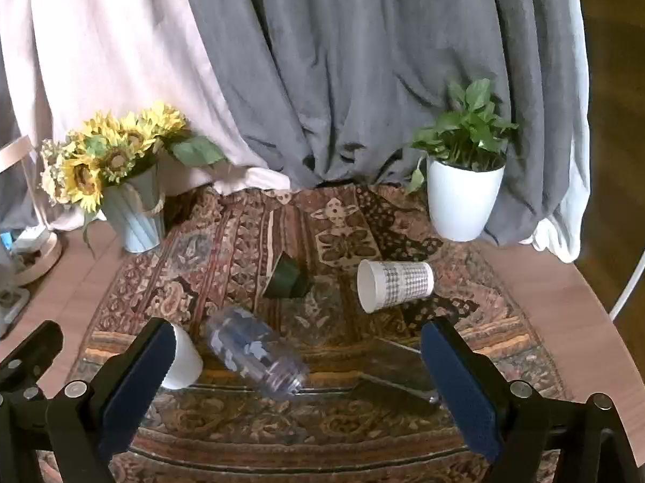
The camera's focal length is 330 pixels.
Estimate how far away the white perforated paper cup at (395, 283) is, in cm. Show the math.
Physical size: about 5.7 cm
Edges: (394, 305), (396, 262)
Size in pixels = sqrt((396 - 394)^2 + (305 - 262)^2) = 43 px
Depth = focal length * physical size / size in pixels = 330 * 5.7 / 43 = 43.7 cm
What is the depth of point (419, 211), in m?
0.626
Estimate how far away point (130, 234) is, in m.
0.576
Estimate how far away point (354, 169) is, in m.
0.627
